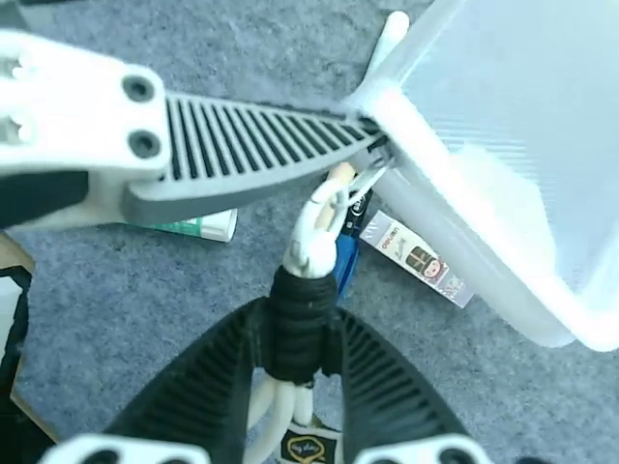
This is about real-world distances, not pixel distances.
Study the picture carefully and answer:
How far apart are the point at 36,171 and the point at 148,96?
0.086ft

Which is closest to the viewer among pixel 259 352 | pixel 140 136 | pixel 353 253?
pixel 140 136

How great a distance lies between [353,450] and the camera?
78 mm

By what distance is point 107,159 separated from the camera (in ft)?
0.245

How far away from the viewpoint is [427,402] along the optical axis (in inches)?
3.47

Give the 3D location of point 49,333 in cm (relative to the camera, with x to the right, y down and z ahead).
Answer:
(-13.0, 4.8, 21.1)

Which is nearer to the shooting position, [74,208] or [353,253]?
[74,208]

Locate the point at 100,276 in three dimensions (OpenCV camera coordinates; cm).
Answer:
(-10.6, 2.1, 21.1)

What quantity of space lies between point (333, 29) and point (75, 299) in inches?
7.09

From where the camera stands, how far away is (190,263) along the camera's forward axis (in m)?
0.212

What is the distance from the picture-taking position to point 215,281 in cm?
21.3

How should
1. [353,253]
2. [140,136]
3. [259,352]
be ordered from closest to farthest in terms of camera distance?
1. [140,136]
2. [259,352]
3. [353,253]

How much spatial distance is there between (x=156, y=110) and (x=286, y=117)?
33mm

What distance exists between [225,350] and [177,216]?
3.5 cm

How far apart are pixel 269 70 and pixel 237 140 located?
0.128 m

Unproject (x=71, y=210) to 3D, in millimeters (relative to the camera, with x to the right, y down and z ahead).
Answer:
(-47, -4, 83)

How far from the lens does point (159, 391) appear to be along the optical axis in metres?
0.088

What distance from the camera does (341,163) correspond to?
0.114 metres

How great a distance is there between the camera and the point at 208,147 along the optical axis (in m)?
0.092

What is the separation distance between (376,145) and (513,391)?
164 mm

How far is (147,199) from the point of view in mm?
81

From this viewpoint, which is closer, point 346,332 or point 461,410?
point 346,332

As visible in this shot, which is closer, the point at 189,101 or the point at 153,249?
the point at 189,101
